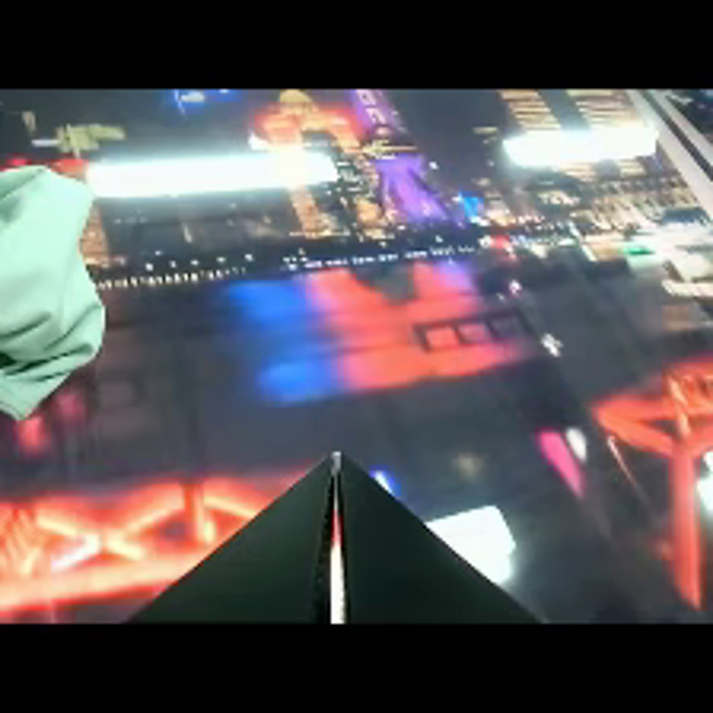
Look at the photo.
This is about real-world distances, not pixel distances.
- Euclidean distance pixel (682,396) to pixel (233,386): 302 mm
- 3D distance between pixel (87,374) and pixel (227,485): 100 mm
- pixel (354,351) camera depth: 472 mm
